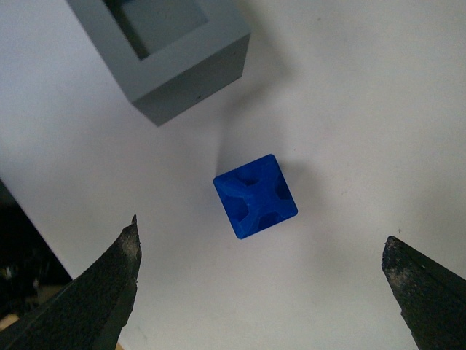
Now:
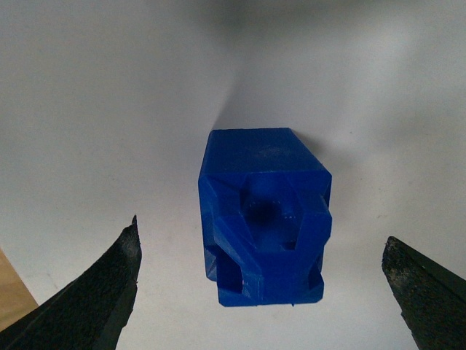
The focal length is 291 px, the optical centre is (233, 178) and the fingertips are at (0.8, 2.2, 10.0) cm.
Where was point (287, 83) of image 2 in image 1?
[246, 138]
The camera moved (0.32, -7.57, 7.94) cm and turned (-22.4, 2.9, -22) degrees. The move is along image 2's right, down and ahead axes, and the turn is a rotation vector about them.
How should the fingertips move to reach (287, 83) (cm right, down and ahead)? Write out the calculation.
Match in image 1: (246, 138)
Lens distortion: small
With the camera's turn undone = (246, 138) rotated by (22.4, -2.9, 22) degrees = (272, 18)
Parallax in y = 18 - 83 = -65 px
Pixels from centre = 18 - 178 = -160 px
Depth = (focal length * move down - pixels from centre * move ahead) / parallax = (291 * (-7.57) - (-160) * 7.94) / (-65) = (-2202.87 - (-1270.4)) / (-65) = -932.47 / (-65) = 14.3 cm
Right of the camera = (x - centre x) * depth / focal length = (287 - 233) * 14.3 / 291 = 2.7 cm
Down from the camera = (y - centre y) * depth / focal length = (83 - 178) * 14.3 / 291 = -4.7 cm
Offset = (right, down, depth) - fingertips = (2.7, -4.7, 14.3) - (0.8, 2.2, 10.0) = (1.9, -6.9, 4.3) cm
Between the fingers? no
